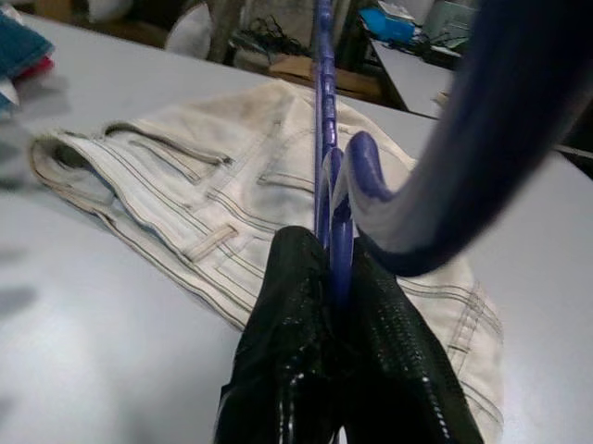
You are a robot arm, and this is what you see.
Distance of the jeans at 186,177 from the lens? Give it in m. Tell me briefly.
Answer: Estimated at 0.324 meters.
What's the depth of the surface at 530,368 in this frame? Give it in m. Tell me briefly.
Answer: The camera is 0.272 meters from the surface at 530,368.
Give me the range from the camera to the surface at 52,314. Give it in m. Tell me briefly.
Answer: Its depth is about 0.218 meters.
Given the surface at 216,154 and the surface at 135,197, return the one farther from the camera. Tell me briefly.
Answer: It would be the surface at 216,154.
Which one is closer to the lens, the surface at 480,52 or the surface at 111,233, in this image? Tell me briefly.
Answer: The surface at 480,52, I think.
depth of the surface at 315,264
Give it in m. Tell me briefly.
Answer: Depth: 0.072 meters.
